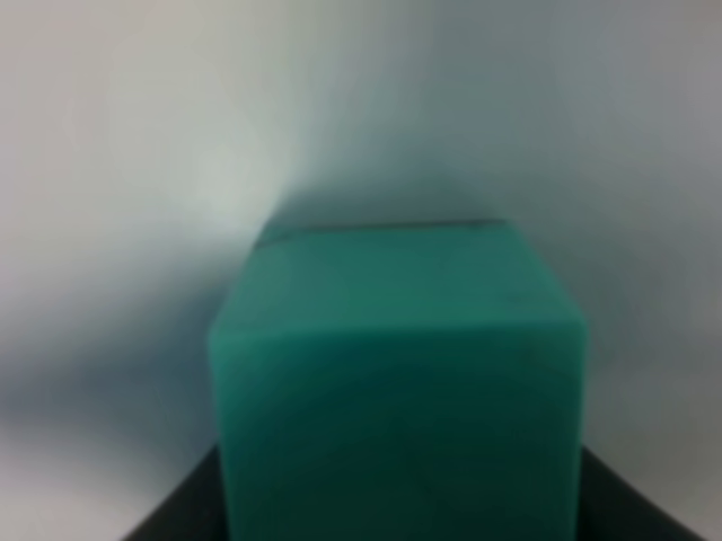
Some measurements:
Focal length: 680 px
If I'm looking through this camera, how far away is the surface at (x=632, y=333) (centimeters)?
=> 11.4
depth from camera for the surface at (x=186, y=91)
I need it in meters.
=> 0.106
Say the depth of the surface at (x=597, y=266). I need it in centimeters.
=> 11.2
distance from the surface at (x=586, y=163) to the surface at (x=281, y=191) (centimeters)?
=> 4.8
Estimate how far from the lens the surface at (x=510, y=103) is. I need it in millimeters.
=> 105
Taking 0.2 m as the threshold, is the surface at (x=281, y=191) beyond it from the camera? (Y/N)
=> N
